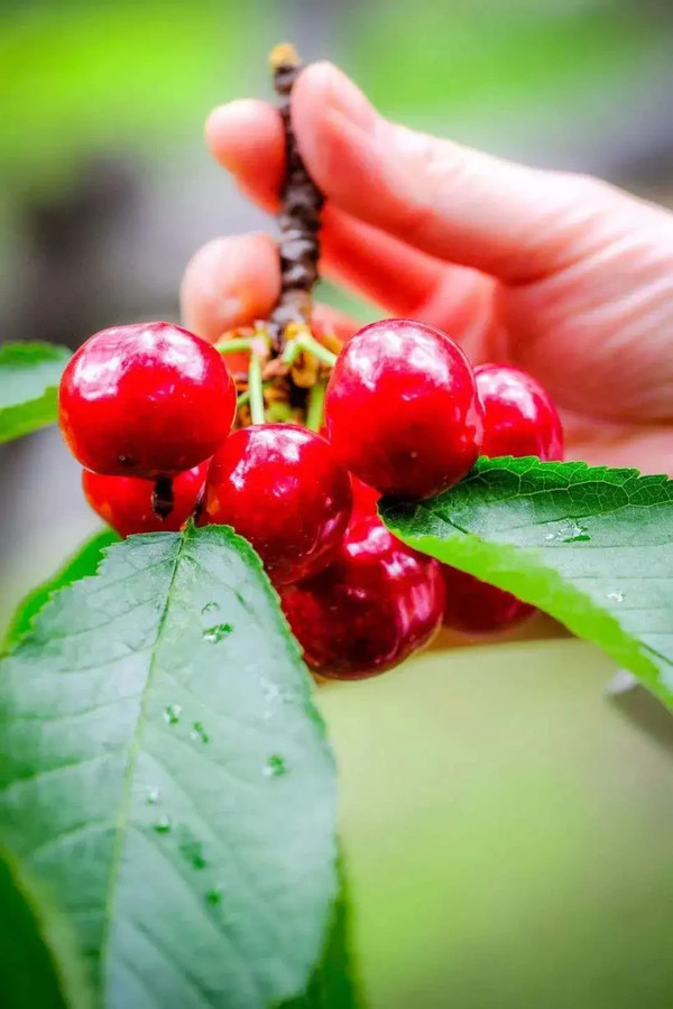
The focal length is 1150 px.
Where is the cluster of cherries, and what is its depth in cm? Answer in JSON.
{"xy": [309, 474], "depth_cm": 15.3}
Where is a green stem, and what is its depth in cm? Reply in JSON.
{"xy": [256, 390], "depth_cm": 17.5}
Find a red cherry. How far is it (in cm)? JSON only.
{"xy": [404, 408], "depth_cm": 15.0}
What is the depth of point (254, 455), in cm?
15.2
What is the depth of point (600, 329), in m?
0.26
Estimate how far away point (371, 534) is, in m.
0.17
